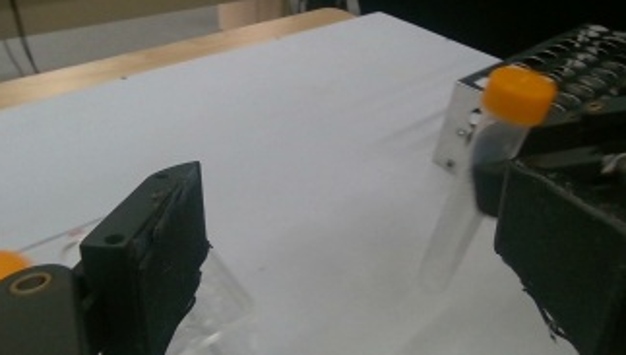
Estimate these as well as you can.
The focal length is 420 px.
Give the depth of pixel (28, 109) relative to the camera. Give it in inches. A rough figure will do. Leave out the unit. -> 15
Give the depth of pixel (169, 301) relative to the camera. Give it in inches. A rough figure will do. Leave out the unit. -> 3
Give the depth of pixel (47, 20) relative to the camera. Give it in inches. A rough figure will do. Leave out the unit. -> 53
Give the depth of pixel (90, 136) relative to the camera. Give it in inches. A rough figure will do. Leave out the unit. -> 14
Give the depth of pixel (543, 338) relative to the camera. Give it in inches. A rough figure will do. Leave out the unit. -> 9
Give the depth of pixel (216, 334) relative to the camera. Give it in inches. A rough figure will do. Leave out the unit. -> 6
